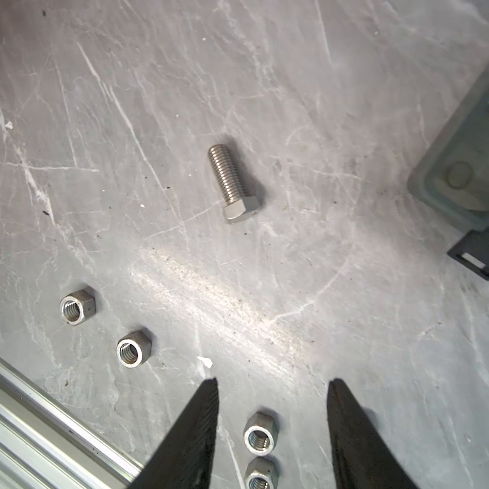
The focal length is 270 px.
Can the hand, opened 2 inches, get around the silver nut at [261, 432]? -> Yes.
